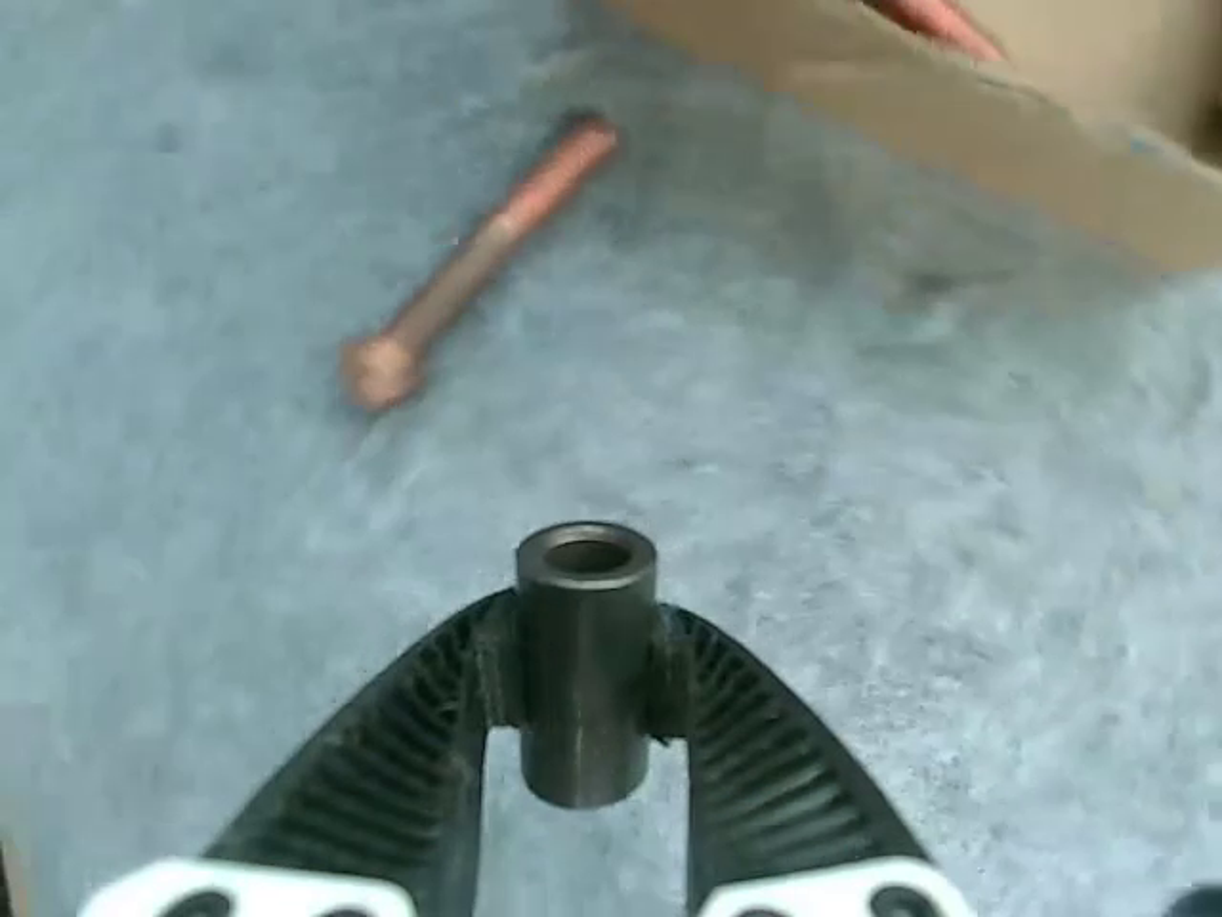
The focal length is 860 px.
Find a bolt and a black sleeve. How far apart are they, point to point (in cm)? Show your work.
Bolt: at (478, 258), depth ~ 18.1 cm
Black sleeve: at (583, 671), depth ~ 11.0 cm
Offset across the image ~ 7.4 cm
Depth offset = 18.1 - 11.0 = 7.1 cm
Distance = sqrt(offset across the image**2 + depth offset**2) = sqrt(7.4**2 + 7.1**2) = 10.3 cm
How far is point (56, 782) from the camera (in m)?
0.200
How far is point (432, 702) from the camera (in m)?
0.101
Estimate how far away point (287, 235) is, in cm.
19.0
